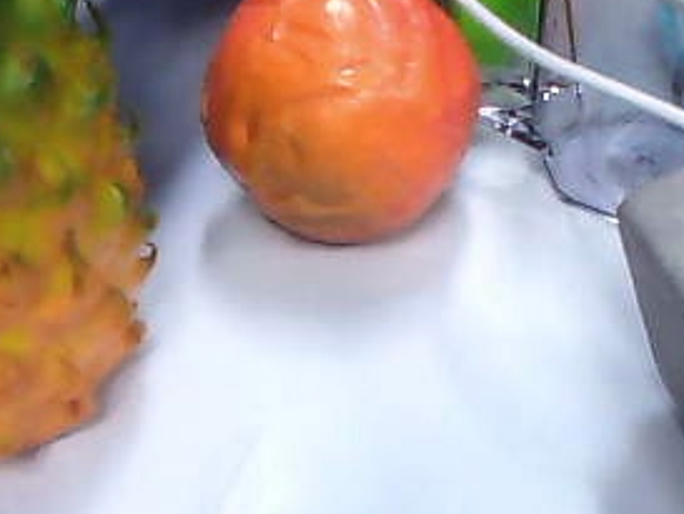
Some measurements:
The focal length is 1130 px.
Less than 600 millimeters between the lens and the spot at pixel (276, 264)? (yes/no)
yes
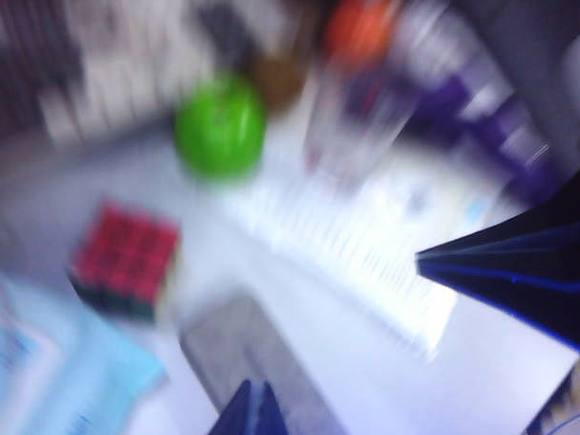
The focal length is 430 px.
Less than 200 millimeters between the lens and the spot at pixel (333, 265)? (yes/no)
no
